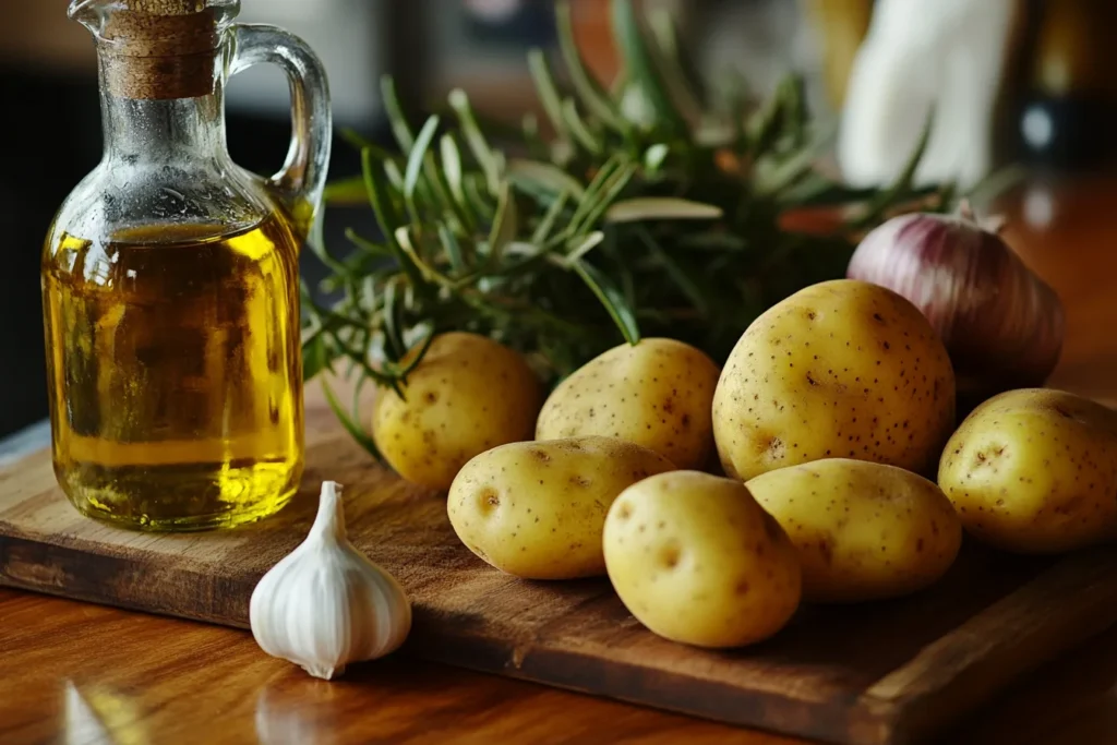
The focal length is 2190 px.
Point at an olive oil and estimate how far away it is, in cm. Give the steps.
Position in the image: (177, 373)
Edges: (175, 226), (179, 529)
Span in pixels = sqrt((179 - 175)^2 + (529 - 226)^2) = 303 px
True span ≈ 8.7 cm
Depth = focal length * true span / span in pixels = 2190 * 8.7 / 303 = 62.9 cm
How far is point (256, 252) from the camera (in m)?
0.63
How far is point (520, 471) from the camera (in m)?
0.59
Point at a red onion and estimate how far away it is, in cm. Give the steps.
Position in the image: (970, 295)
Edges: (885, 224), (1053, 369)
Span in pixels = sqrt((1053 - 885)^2 + (369 - 224)^2) = 222 px
True span ≈ 6.8 cm
Depth = focal length * true span / span in pixels = 2190 * 6.8 / 222 = 67.1 cm
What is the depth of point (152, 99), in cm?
61.8
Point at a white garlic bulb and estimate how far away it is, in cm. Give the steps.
Position in the image: (327, 600)
Edges: (323, 483), (332, 676)
Span in pixels = sqrt((332 - 323)^2 + (676 - 483)^2) = 193 px
True span ≈ 4.9 cm
Depth = focal length * true span / span in pixels = 2190 * 4.9 / 193 = 55.6 cm
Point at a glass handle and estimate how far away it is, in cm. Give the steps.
Position in the image: (305, 115)
Edges: (274, 26), (305, 238)
Span in pixels = sqrt((305 - 274)^2 + (238 - 26)^2) = 214 px
True span ≈ 6.5 cm
Depth = focal length * true span / span in pixels = 2190 * 6.5 / 214 = 66.5 cm
